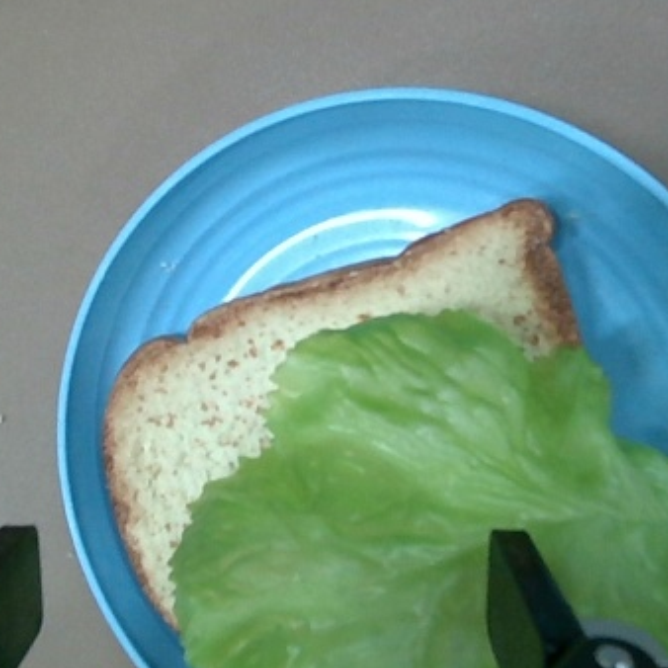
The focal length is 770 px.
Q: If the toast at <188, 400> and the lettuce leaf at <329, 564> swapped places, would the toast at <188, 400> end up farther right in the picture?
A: Yes
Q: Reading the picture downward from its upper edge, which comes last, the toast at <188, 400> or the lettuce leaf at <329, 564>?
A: The lettuce leaf
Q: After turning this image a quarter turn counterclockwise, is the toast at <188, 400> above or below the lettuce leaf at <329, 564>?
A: Below
